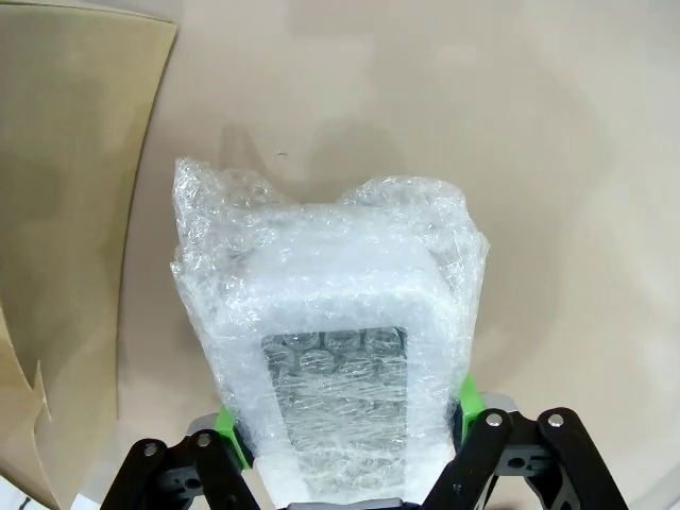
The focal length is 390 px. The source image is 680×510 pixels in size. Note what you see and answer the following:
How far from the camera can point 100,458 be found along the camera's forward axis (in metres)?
0.25

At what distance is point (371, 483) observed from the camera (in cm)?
13.1

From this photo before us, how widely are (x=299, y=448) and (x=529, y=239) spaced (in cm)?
11.7

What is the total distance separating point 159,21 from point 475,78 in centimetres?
10.9

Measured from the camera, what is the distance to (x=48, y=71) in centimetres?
6.4

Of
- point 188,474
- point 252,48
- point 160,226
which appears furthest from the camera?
point 160,226

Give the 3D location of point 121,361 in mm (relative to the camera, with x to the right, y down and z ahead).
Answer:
(-126, 57, 190)

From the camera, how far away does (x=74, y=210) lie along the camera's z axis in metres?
0.10

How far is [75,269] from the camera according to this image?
0.12 m

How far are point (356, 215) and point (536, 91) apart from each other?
0.08m

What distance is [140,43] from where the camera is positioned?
98 mm

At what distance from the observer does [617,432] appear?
0.20 meters

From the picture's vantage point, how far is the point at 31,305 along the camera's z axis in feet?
0.31

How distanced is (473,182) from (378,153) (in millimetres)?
36

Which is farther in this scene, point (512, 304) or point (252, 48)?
point (512, 304)

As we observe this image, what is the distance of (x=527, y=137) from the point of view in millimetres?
125

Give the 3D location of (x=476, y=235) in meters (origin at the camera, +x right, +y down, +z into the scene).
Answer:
(0.040, -0.008, 0.112)

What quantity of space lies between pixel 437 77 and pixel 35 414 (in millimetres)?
192

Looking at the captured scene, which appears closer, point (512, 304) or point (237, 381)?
point (237, 381)

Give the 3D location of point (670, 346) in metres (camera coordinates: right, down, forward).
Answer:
(0.193, 0.051, 0.165)

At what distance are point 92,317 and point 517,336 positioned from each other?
19.3 centimetres

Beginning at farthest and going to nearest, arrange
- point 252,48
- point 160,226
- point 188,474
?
point 160,226 → point 252,48 → point 188,474

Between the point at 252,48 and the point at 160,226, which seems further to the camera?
the point at 160,226
